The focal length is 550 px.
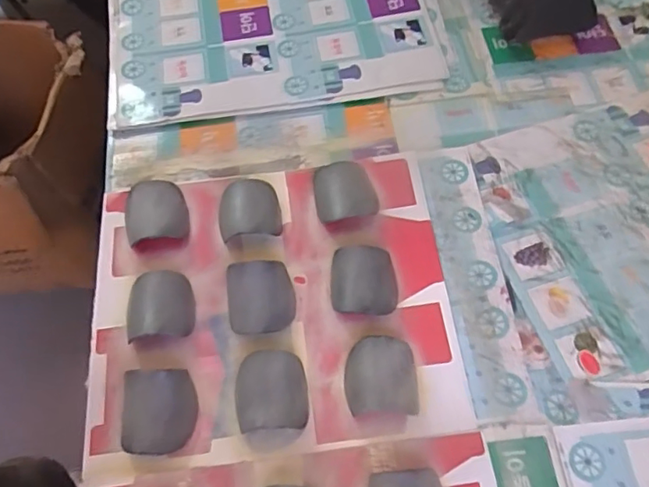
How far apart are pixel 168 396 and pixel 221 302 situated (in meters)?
0.148

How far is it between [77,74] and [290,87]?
1.911 feet

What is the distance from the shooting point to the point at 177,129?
2.850 feet

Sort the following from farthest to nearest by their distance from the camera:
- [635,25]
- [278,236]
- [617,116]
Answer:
1. [635,25]
2. [617,116]
3. [278,236]

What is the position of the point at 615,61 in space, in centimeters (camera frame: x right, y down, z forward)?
(49.1, -30.7, 92.5)

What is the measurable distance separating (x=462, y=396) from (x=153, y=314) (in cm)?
39.0

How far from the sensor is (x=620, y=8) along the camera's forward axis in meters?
0.998

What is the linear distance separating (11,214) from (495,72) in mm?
987

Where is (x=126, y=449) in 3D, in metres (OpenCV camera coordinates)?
(-0.223, 0.233, 0.620)

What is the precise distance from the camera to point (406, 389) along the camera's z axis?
640mm

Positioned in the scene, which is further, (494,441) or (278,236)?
(278,236)

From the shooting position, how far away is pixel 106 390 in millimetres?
683

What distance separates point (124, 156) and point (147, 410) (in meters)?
0.410

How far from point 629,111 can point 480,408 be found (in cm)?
54.9

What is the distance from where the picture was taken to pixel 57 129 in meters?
1.271

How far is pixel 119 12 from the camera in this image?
0.995 meters

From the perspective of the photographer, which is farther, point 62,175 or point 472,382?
point 62,175

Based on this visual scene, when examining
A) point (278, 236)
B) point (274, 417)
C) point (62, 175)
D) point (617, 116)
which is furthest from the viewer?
point (62, 175)

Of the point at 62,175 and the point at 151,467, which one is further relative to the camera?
the point at 62,175

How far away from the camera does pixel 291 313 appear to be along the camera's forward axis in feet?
2.227

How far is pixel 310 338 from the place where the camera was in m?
0.702

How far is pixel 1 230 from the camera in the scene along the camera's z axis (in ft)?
3.883

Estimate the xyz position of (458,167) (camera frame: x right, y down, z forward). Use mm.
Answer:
(197, -112, 806)
